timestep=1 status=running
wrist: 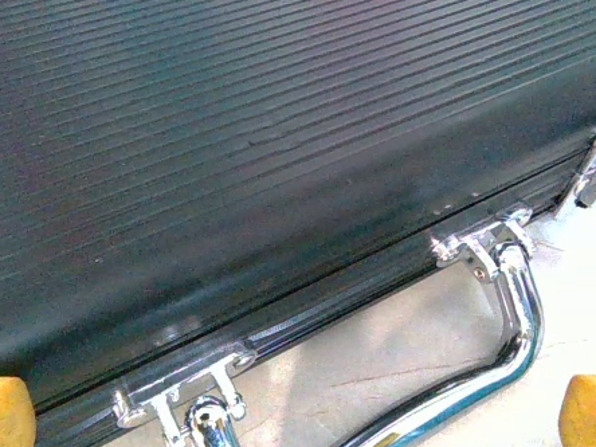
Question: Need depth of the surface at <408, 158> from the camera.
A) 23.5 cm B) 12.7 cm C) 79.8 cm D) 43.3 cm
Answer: B

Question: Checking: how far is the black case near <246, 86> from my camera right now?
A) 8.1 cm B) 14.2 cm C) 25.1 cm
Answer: B

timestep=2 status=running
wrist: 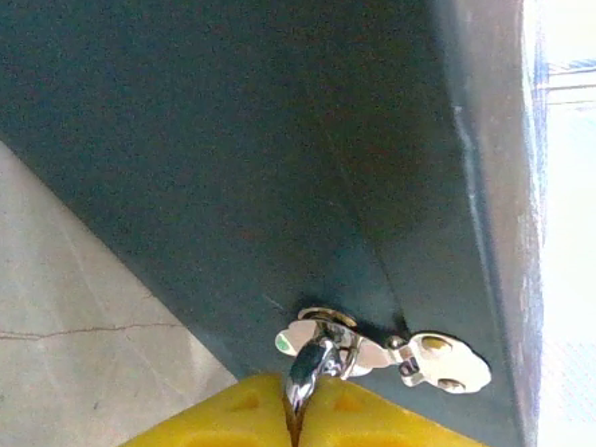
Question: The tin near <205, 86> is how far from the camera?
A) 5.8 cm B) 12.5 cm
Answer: A

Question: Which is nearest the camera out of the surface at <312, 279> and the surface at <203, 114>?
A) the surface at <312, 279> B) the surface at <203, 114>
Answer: B

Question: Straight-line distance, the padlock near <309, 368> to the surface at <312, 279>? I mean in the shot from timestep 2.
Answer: 1.4 cm

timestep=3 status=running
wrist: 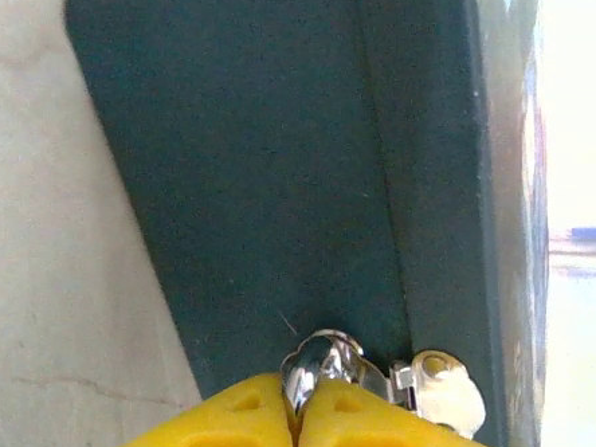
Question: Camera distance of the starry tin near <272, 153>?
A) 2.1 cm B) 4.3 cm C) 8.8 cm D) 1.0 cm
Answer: C

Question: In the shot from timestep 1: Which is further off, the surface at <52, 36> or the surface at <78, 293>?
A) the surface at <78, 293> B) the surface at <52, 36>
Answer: B

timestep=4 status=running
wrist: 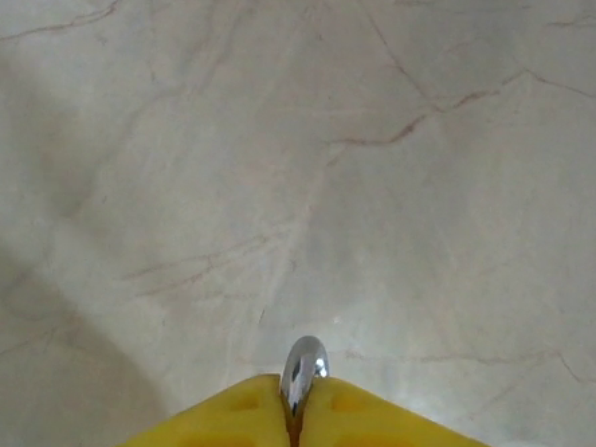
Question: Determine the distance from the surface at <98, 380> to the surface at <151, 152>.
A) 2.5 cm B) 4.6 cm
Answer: B

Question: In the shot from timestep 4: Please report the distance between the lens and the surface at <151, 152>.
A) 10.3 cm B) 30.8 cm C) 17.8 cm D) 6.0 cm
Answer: A

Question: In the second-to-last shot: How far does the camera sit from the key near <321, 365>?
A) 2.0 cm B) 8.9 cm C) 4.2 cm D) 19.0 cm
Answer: B

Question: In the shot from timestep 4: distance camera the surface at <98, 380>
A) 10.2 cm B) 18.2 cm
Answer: A

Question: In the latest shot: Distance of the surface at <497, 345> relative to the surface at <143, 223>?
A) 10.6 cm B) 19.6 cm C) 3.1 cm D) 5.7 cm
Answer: A

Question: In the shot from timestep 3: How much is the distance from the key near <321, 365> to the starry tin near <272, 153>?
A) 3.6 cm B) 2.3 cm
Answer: A

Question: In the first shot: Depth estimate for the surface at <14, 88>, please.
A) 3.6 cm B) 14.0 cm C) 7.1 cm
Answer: B

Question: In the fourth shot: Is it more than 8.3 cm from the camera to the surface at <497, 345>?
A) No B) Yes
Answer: B

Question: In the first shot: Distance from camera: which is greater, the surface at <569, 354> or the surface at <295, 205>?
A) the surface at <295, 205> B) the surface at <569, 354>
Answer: B

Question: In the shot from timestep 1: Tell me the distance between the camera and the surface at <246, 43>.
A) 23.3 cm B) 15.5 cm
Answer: B

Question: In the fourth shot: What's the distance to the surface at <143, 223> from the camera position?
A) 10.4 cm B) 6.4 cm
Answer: A

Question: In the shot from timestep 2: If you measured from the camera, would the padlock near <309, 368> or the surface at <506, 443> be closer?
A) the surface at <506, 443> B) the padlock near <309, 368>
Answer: B

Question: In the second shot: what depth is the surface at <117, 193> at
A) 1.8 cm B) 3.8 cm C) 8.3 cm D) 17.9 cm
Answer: C

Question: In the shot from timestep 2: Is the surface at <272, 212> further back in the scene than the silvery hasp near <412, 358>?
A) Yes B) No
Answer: B

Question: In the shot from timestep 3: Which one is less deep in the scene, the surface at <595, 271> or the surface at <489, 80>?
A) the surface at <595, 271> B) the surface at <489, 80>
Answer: B

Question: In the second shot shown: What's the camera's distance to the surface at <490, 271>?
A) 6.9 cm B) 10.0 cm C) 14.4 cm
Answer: A

